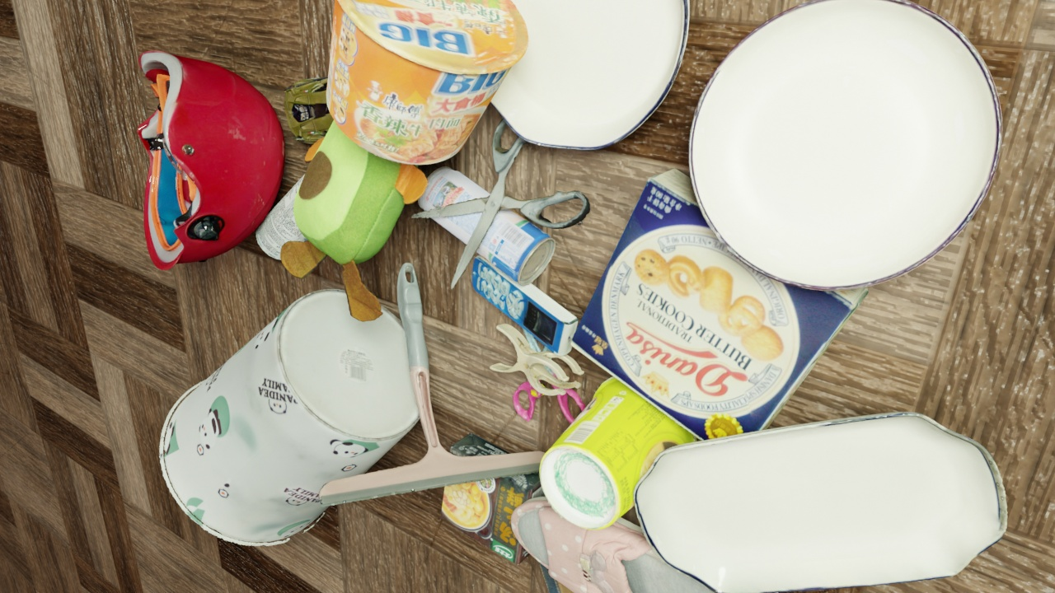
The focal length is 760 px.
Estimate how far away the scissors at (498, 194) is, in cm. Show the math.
Edges: (413, 217), (589, 203)
Physical size across the line of sight ≈ 15.9 cm
Size in the image = sqrt((589 - 413)^2 + (217 - 203)^2) = 177 px
Depth = focal length * physical size / size in the image = 760 * 15.9 / 177 = 68.3 cm
